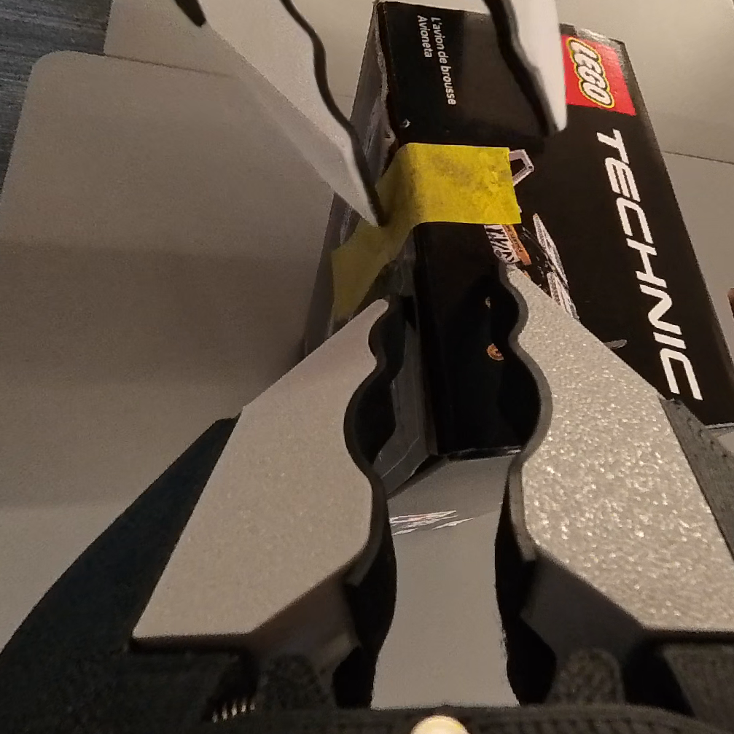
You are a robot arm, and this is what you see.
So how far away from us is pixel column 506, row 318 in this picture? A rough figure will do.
0.12 m
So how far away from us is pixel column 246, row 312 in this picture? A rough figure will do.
0.42 m
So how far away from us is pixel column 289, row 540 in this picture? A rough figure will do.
0.08 m
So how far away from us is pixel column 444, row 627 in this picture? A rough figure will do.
0.37 m
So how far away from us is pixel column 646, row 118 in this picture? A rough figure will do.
0.18 m
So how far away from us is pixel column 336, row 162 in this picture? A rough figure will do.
0.16 m
